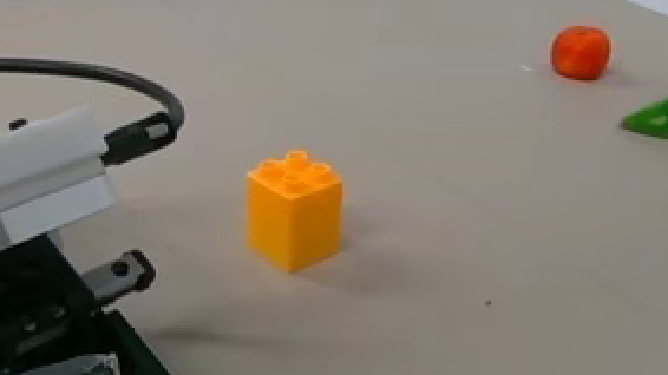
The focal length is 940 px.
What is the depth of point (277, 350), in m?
0.35
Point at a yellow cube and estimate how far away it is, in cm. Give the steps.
Position in the image: (293, 208)
Edges: (295, 149), (295, 272)
Size in the image = 272 - 149 = 123 px
Physical size: about 5.2 cm
Depth = focal length * physical size / size in the image = 940 * 5.2 / 123 = 39.7 cm
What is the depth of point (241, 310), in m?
0.38
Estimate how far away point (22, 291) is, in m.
0.27
